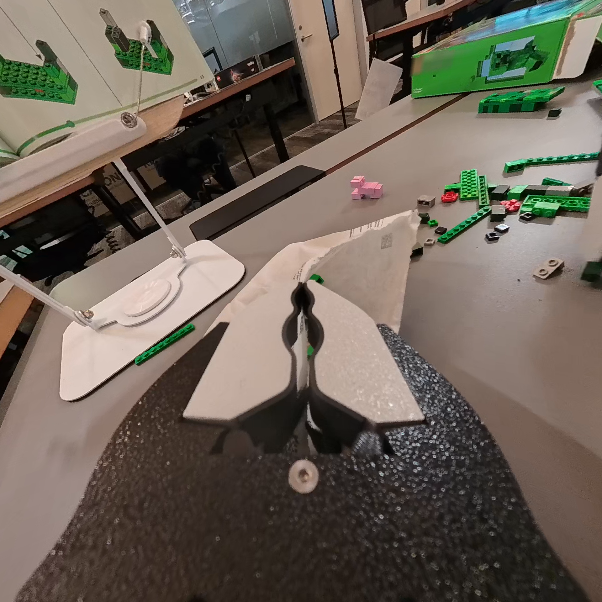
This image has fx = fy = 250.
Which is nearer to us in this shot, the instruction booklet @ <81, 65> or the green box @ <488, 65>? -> Measured from the camera, the closer of the instruction booklet @ <81, 65> and the green box @ <488, 65> is the instruction booklet.
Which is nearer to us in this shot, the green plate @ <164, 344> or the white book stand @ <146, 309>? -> Measured from the camera, the closer of the green plate @ <164, 344> and the white book stand @ <146, 309> is the green plate.
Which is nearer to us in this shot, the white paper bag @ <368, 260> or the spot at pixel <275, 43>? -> Measured from the camera, the closer of the white paper bag @ <368, 260> and the spot at pixel <275, 43> is the white paper bag @ <368, 260>.
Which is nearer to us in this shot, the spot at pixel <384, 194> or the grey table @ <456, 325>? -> Measured from the camera, the closer of the spot at pixel <384, 194> and the grey table @ <456, 325> is the grey table @ <456, 325>.
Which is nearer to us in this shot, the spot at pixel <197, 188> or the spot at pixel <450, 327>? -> Measured from the camera, the closer of the spot at pixel <197, 188> and the spot at pixel <450, 327> is the spot at pixel <450, 327>.
